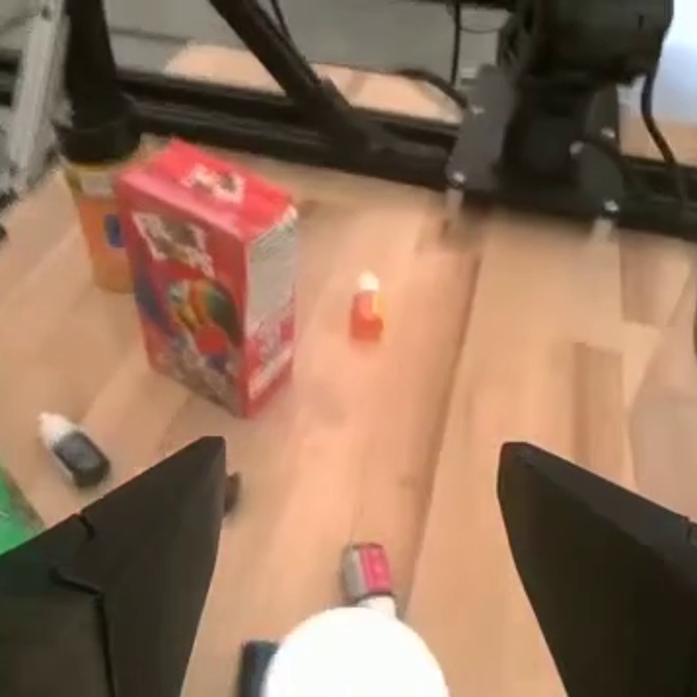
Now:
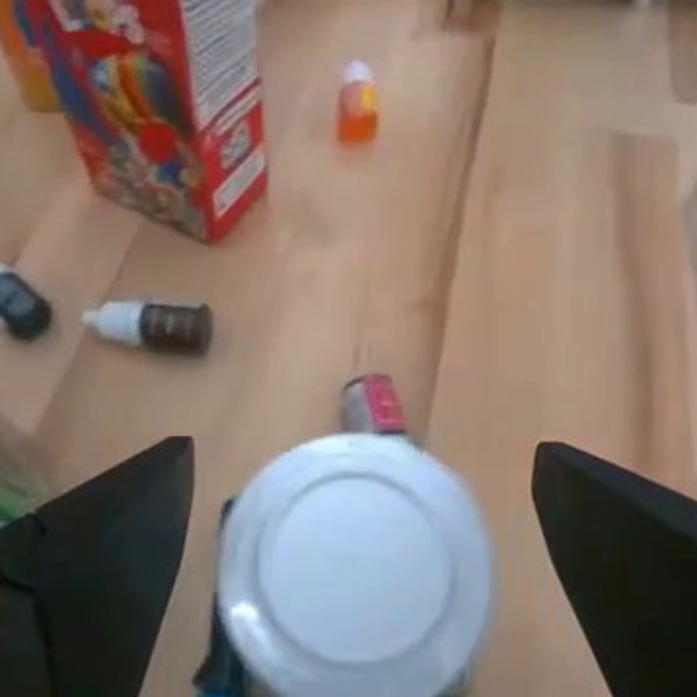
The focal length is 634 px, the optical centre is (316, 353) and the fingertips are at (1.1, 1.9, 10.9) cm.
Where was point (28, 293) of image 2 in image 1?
[95, 452]
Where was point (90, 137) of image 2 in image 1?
[155, 327]
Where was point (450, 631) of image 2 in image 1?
out of view
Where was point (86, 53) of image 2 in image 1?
[167, 275]
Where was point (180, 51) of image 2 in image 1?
[240, 287]
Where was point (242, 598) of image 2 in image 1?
out of view
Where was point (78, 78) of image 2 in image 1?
[156, 290]
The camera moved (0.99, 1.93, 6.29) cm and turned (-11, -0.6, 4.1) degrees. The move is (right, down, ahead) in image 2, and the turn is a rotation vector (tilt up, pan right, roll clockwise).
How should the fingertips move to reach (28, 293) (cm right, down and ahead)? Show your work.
Same point in image 1: (95, 452)
Lens distortion: small
Without the rotation = (95, 452) rotated by (11, 0.6, -4.1) degrees = (109, 344)
Disparity in x = 109 - 28 = 81 px
Pixels from centre = 109 - 316 = -207 px
Depth = (focal length * move right - pixels from centre * move ahead) / disparity = (634 * 0.99 - (-207) * 6.29) / 81 = (627.66 - (-1302.03)) / 81 = 1929.69 / 81 = 23.8 cm
Right of the camera = (x - centre x) * depth / focal length = (28 - 316) * 23.8 / 634 = -10.8 cm
Down from the camera = (y - centre y) * depth / focal length = (293 - 353) * 23.8 / 634 = -2.3 cm
Offset = (right, down, depth) - fingertips = (-10.8, -2.3, 23.8) - (1.1, 1.9, 10.9) = (-11.9, -4.2, 12.9) cm
If I closed now, would that point be between the fingertips? no
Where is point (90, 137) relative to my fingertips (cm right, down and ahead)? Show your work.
Same point in image 1: (155, 327)
Lens distortion: small
Without the rotation = (155, 327) rotated by (11, 0.6, -4.1) degrees = (152, 215)
Disparity in y = 215 - 137 = 78 px
Pixels from centre = 215 - 353 = -138 px
Depth = (focal length * move down - pixels from centre * move ahead) / disparity = (634 * 1.93 - (-138) * 6.29) / 78 = (1223.62 - (-868.02)) / 78 = 2091.64 / 78 = 26.8 cm
Right of the camera = (x - centre x) * depth / focal length = (90 - 316) * 26.8 / 634 = -9.6 cm
Down from the camera = (y - centre y) * depth / focal length = (137 - 353) * 26.8 / 634 = -9.1 cm
Offset = (right, down, depth) - fingertips = (-9.6, -9.1, 26.8) - (1.1, 1.9, 10.9) = (-10.7, -11.0, 15.9) cm
If I closed now, would that point be between the fingertips? no
